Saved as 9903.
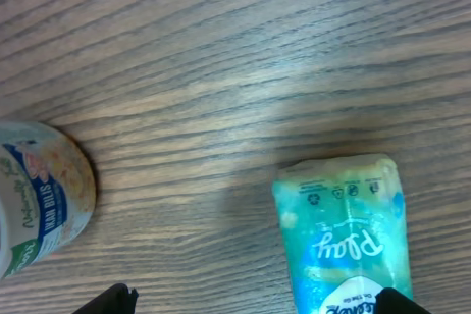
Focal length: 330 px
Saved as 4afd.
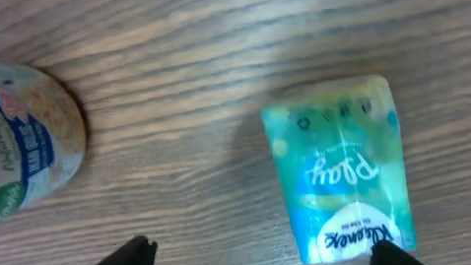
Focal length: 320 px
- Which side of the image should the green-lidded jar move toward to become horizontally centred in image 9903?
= right
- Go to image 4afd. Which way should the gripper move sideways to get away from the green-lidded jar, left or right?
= right
